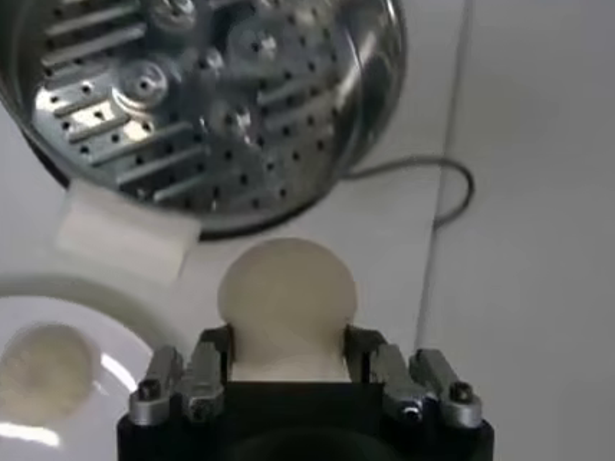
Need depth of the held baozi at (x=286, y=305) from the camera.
Approximately 9.1 in.
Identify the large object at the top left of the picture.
It is a shiny metal steamer with a perforated bottom.
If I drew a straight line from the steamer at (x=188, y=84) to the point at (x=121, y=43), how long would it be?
Approximately 2.5 in.
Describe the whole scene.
A gripper at the bottom of the view holds a pale, rounded bun-like item above a white surface. A round metal steamer with holes sits at the top left, with a dark cord curling out beside it. At the lower left is a white plate with another pale round item on it.
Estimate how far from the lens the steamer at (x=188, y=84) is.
About 14.9 in from the camera.
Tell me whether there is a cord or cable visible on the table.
Yes, a dark one.
